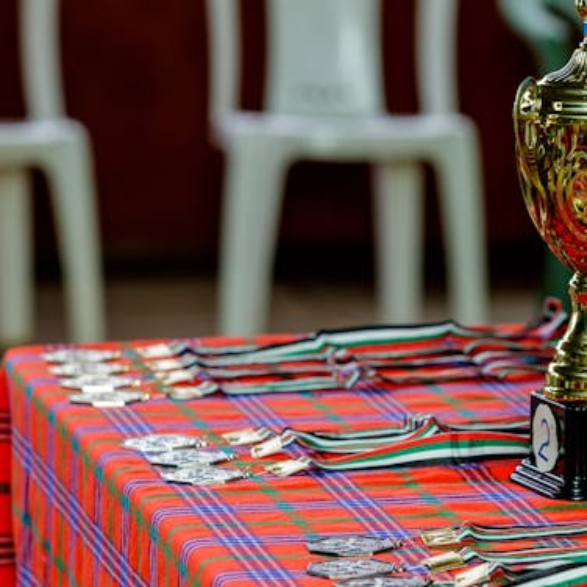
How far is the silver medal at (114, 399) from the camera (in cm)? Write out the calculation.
Endpoints: (70, 401), (149, 397)
Physical size ≈ 6.4 cm
Size in the image = √((149 - 70)² + (401 - 397)²) = 79 px
Focal length ≈ 3670 px
Distance from the camera = focal length × physical size / size in the image = 3670 × 6.4 / 79 = 297.3 cm
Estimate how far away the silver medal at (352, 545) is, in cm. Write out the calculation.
Endpoints: (306, 546), (399, 545)
Physical size ≈ 6.4 cm
Size in the image = √((399 - 306)² + (546 - 545)²) = 93 px
Distance from the camera = focal length × physical size / size in the image = 3670 × 6.4 / 93 = 252.6 cm
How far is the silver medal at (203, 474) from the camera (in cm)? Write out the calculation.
Endpoints: (161, 476), (245, 476)
Physical size ≈ 6.2 cm
Size in the image = 245 - 161 = 84 px
Distance from the camera = focal length × physical size / size in the image = 3670 × 6.2 / 84 = 270.9 cm
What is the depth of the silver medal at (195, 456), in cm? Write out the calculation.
Endpoints: (146, 459), (233, 454)
Physical size ≈ 6.6 cm
Size in the image = √((233 - 146)² + (459 - 454)²) = 87 px
Distance from the camera = focal length × physical size / size in the image = 3670 × 6.6 / 87 = 278.4 cm
